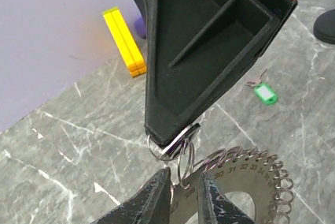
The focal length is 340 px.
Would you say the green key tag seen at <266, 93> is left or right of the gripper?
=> Right.
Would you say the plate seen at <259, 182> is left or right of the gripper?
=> Right.
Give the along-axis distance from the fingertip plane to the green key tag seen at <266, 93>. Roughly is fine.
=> 0.30 metres.
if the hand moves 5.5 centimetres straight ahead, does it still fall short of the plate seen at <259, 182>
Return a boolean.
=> False
